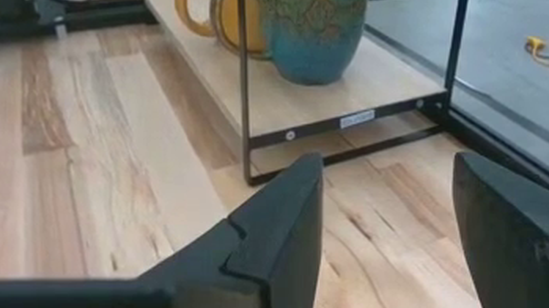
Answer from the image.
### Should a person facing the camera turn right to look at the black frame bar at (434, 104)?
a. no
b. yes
a.

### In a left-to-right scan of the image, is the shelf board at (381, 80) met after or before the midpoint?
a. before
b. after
b.

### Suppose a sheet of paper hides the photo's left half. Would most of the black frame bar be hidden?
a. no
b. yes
a.

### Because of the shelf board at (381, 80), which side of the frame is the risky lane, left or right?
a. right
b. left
a.

